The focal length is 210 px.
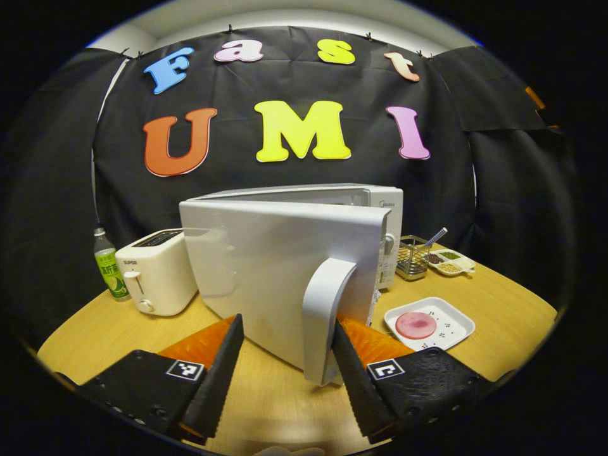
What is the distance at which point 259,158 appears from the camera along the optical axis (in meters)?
0.655

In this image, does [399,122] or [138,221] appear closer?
[138,221]

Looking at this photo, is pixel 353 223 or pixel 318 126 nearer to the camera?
pixel 353 223

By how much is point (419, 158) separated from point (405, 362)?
2.929 feet

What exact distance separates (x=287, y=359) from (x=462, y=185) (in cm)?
106.9

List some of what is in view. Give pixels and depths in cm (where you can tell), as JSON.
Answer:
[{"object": "door handle", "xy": [327, 317], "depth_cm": 11.1}, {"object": "wire basket", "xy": [411, 258]}, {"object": "white toaster", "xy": [156, 272], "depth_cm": 27.8}, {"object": "green bottle", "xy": [107, 266]}]

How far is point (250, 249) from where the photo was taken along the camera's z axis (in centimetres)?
17.6

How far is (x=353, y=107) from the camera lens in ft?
2.194

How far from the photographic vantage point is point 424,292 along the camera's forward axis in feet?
1.239

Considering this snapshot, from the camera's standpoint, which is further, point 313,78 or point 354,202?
point 313,78

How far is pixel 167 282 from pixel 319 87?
2.928 ft

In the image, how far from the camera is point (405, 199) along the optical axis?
0.742 m

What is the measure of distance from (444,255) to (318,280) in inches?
23.20

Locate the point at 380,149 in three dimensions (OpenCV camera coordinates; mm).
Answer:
(307, -349, 702)

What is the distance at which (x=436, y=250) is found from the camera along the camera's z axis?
1.915 feet

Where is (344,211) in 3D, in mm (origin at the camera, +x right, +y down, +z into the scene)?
(25, -11, 123)

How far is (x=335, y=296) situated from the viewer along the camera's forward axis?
0.111 m

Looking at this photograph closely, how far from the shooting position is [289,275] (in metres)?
0.156
